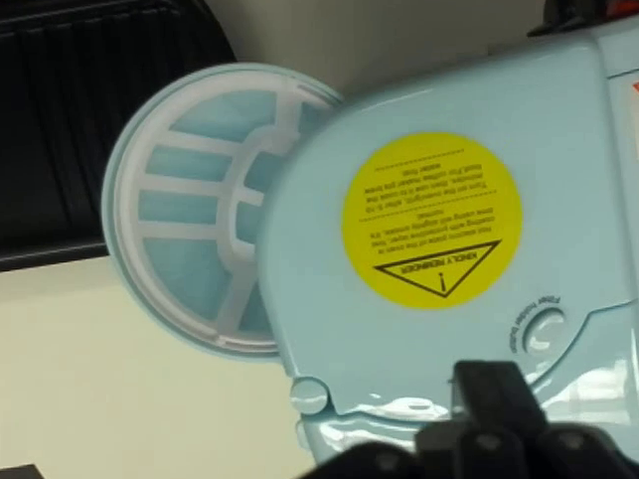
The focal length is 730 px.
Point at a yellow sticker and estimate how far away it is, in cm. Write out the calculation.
Position in the image: (432, 218)
Edges: (341, 220), (522, 220)
Size in pixels = 522 - 341 = 181 px
True size ~ 6.5 cm
Distance = focal length * true size / size in pixels = 730 * 6.5 / 181 = 26.2 cm
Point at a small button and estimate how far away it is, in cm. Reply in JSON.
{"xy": [547, 333], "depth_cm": 27.6}
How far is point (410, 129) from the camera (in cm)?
25.4
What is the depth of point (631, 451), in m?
0.296
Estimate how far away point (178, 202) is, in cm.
30.3
